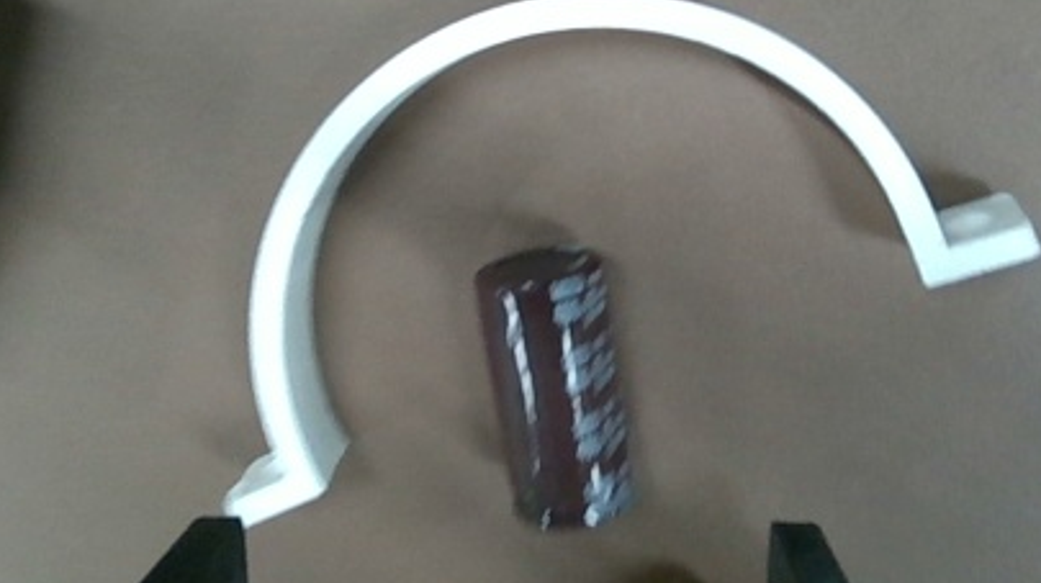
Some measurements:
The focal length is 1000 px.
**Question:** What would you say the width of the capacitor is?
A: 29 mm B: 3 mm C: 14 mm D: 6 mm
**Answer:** A: 29 mm

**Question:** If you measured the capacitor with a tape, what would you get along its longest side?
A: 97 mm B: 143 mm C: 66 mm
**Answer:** C: 66 mm

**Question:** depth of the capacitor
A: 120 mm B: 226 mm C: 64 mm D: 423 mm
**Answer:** B: 226 mm

